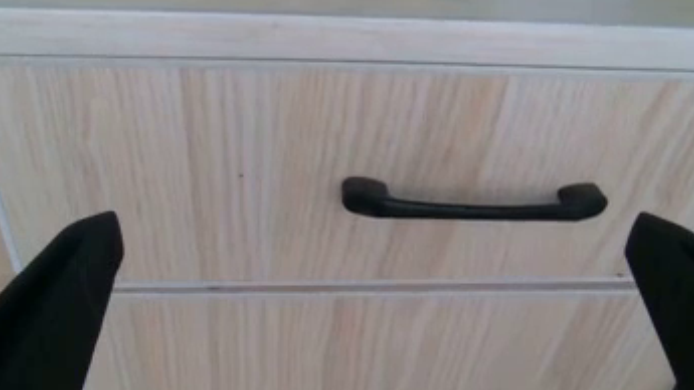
> How far back is the point at (296, 352) relative to the drawer handle at (471, 212), as seen by the camera? Report lengths in cm.
7.4cm
